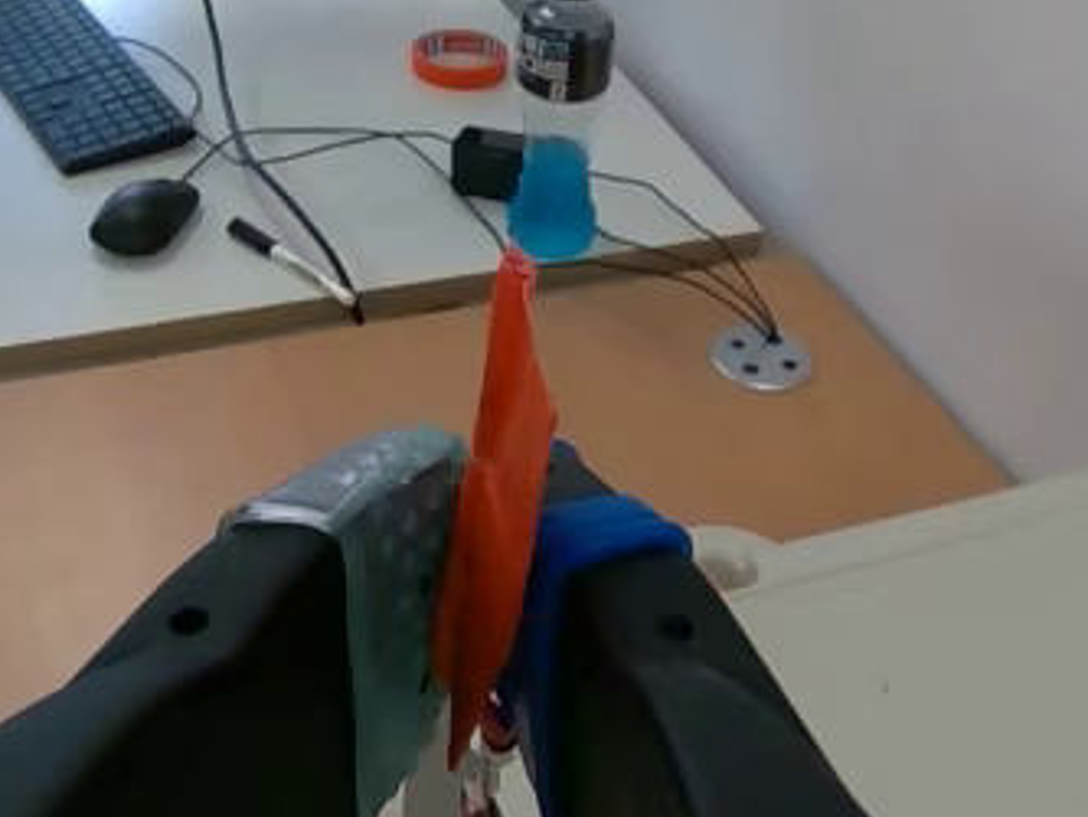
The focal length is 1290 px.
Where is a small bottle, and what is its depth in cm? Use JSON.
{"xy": [570, 34], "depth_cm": 89.0}
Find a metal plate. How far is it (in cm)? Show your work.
Pixel: (753, 361)
Edge pixels: (712, 349), (811, 373)
Span in the image = √((811 − 712)² + (373 − 349)²) = 102 px
Real span ≈ 7.5 cm
Distance = focal length × real span / span in the image = 1290 × 7.5 / 102 = 94.9 cm
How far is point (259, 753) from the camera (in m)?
0.092
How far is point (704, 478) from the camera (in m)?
0.849
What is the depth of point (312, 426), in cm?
85.3
